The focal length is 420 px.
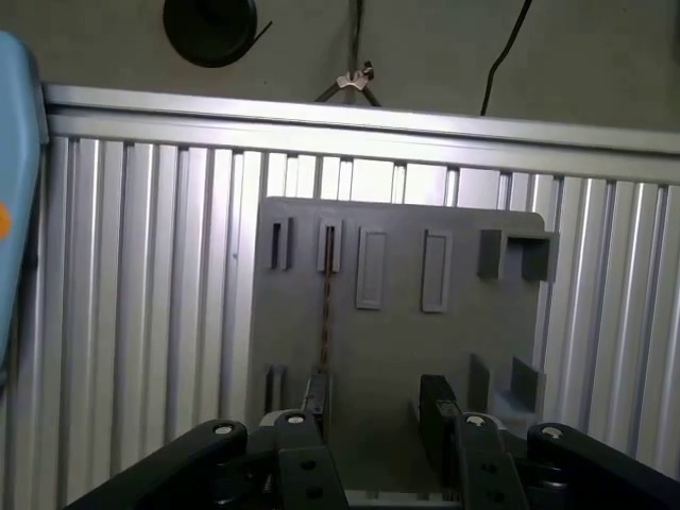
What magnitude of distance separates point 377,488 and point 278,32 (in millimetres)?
1073

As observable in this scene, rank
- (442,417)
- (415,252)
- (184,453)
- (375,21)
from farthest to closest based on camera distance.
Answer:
(375,21) → (415,252) → (442,417) → (184,453)

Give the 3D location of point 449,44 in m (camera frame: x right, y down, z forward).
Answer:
(0.279, -0.549, 1.062)

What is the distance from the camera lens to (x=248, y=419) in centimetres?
31.2

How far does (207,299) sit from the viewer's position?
0.310 m

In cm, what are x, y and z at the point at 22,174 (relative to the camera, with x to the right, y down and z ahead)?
(-20.8, -5.5, 27.1)

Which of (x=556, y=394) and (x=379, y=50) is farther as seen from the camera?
(x=379, y=50)

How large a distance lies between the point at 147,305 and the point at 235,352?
0.242ft

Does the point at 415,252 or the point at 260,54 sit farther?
the point at 260,54

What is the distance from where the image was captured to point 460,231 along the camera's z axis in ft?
0.989

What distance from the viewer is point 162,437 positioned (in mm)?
314

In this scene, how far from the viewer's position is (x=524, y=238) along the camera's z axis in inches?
11.26

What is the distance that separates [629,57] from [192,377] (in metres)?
1.298

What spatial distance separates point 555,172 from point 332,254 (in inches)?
6.96

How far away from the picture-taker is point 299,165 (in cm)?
30.5

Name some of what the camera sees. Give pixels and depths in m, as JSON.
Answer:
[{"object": "ribbed aluminium bench", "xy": [139, 320], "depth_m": 0.309}, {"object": "grey tray", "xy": [457, 340], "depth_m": 0.307}, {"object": "pale wall", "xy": [595, 64], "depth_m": 1.072}]

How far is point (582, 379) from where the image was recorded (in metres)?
0.317

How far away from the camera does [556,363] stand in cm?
31.6
